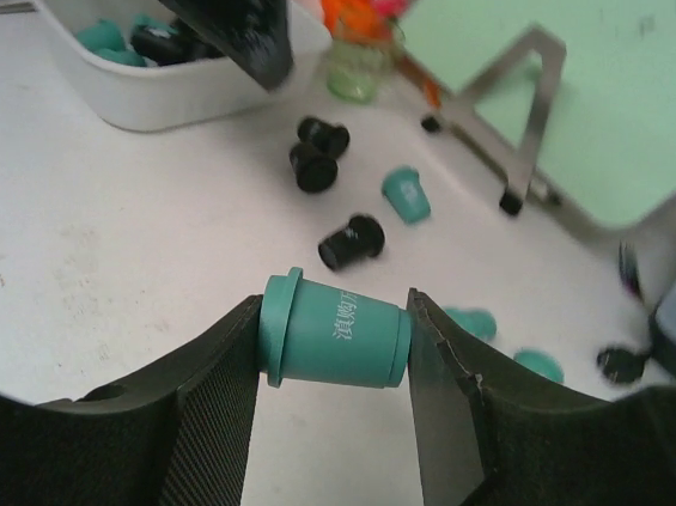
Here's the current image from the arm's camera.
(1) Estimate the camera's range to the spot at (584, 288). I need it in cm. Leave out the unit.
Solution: 42.6
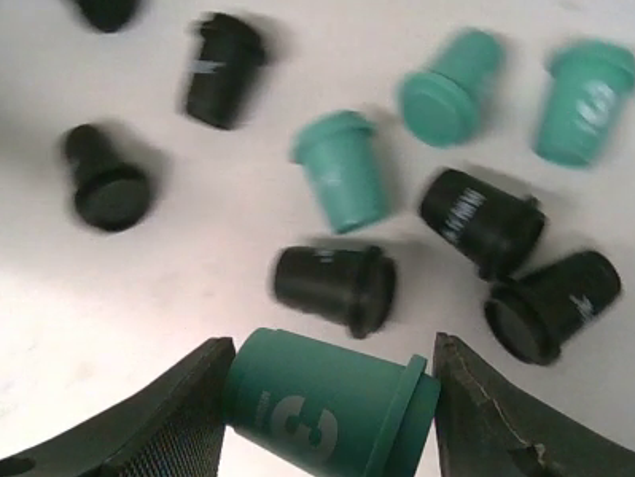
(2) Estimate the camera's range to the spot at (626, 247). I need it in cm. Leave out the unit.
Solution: 24.8
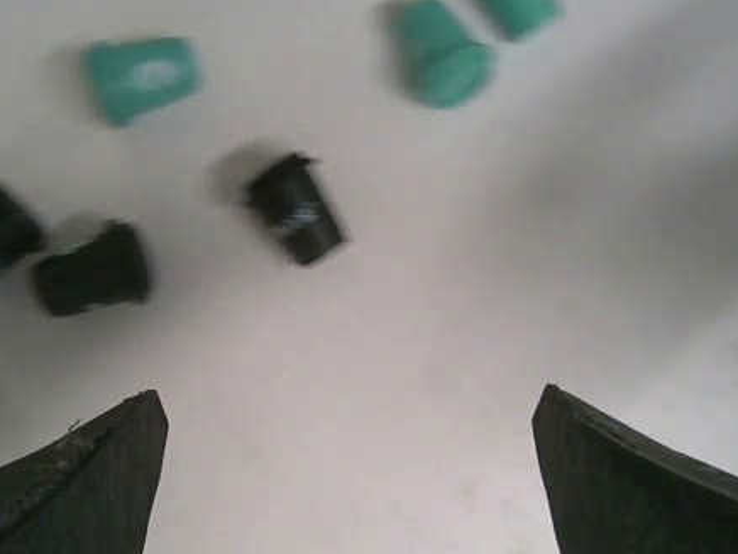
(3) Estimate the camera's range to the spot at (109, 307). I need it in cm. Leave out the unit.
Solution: 27.6
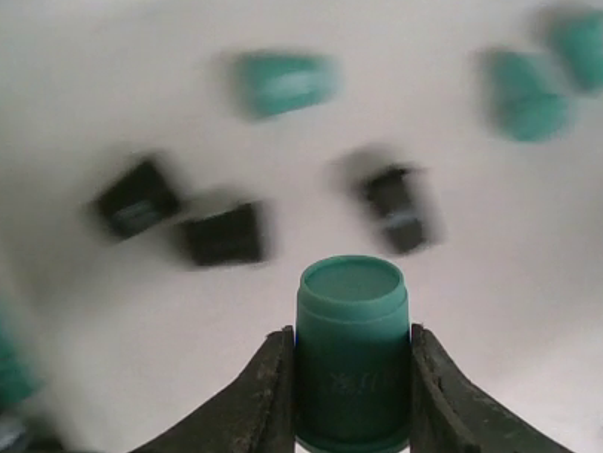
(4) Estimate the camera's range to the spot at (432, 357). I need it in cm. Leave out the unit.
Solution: 11.7
